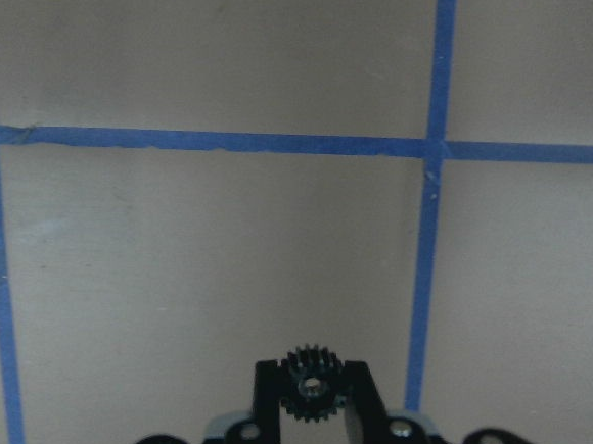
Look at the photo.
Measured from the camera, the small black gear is 15 centimetres away.
